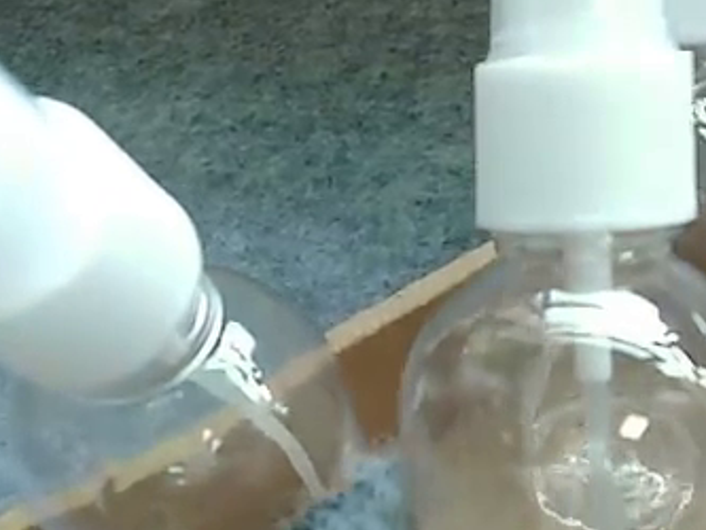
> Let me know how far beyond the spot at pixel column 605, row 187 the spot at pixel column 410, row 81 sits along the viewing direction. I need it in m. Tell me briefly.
0.198 m farther.
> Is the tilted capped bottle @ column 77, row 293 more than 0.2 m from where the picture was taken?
No
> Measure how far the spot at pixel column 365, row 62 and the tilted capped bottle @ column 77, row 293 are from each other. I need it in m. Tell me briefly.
Around 0.225 m, point to point.
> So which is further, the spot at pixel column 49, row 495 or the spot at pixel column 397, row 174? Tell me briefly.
The spot at pixel column 397, row 174 is more distant.
